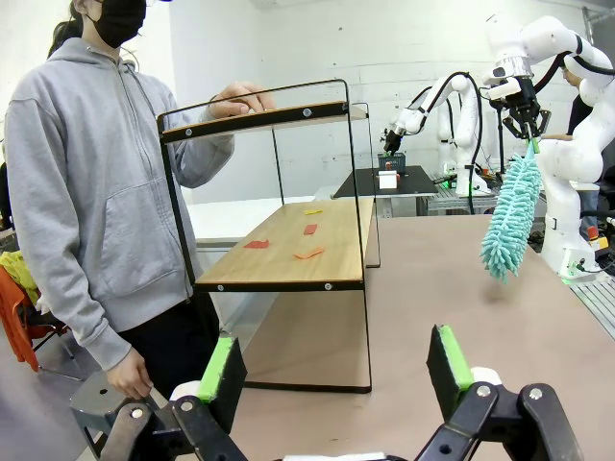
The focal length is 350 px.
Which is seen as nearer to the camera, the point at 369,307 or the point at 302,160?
the point at 369,307

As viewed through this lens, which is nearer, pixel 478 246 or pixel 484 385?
pixel 484 385

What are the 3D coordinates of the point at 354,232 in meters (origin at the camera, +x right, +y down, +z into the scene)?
(0.068, -0.004, 0.512)

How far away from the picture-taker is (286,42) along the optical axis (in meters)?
3.022

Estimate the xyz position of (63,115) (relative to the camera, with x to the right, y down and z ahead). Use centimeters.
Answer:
(-36.5, -18.0, 40.9)

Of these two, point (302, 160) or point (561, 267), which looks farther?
point (302, 160)

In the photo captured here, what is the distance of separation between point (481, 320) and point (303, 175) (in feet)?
10.267

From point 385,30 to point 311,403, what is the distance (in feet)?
10.998

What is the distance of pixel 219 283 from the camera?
391 mm

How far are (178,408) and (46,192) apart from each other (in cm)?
46.5

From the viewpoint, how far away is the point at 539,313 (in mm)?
496

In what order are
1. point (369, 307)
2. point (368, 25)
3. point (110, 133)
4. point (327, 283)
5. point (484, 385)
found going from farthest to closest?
point (368, 25)
point (369, 307)
point (110, 133)
point (327, 283)
point (484, 385)

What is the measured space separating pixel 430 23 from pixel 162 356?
344.9cm

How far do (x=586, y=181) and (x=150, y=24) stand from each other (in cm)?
226.2

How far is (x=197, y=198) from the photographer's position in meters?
2.046

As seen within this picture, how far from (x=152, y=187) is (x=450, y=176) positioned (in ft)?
6.858

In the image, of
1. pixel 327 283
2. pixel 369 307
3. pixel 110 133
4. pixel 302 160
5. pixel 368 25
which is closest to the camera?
pixel 327 283

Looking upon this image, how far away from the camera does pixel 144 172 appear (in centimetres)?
55.6

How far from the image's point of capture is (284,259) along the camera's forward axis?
0.435m

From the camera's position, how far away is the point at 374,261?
802 mm

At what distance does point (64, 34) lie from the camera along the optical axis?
472mm

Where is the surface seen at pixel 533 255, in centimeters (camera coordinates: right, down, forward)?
(53.5, 4.7, 70.7)

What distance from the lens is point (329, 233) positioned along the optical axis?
519 millimetres
